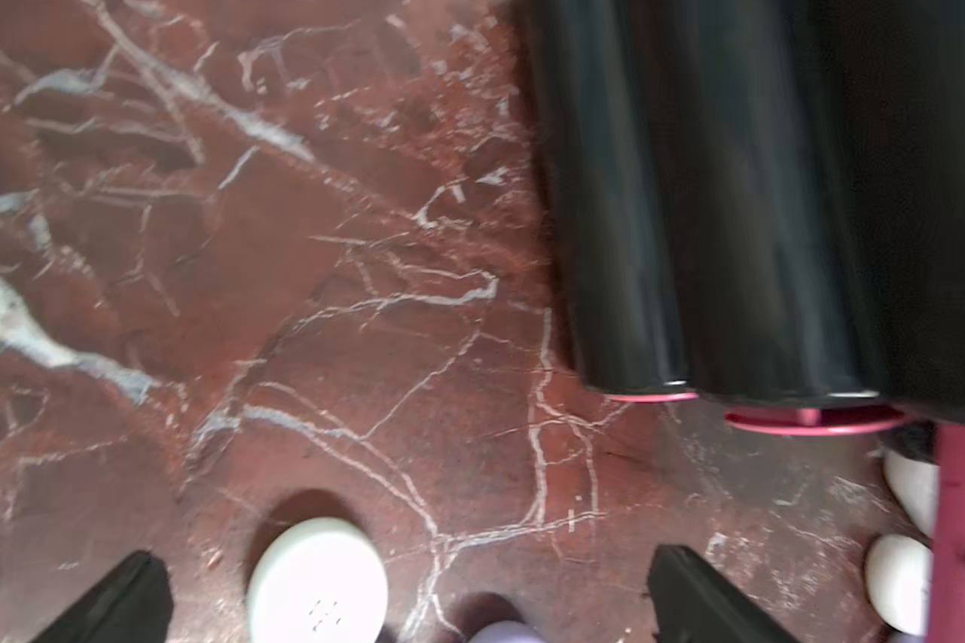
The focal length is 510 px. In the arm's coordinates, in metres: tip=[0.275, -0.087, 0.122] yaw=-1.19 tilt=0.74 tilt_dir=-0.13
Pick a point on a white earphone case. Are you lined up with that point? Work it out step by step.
White earphone case: pixel (316, 601)
Going straight down, the gripper lands at: (293, 465)
Offset right in the picture: about 0.006 m
Offset up in the picture: about -0.040 m
Picture right, in the arm's axes = (cos(yaw), sin(yaw)) = (cos(-1.19), sin(-1.19)) = (0.372, -0.928)
Picture up, in the arm's axes = (-sin(yaw), cos(yaw)) = (0.928, 0.372)
Move = offset right * picture right + offset up * picture up = 0.006 * (0.372, -0.928) + (-0.040) * (0.928, 0.372) = (-0.035, -0.020) m
Target = tip + move = (0.275, -0.087) + (-0.035, -0.020) = (0.240, -0.107) m
Distance to move = sqrt((-0.035)^2 + (-0.020)^2) = 0.040 m
Lined up (within 0.02 m)? 0.040 >= 0.02, so no
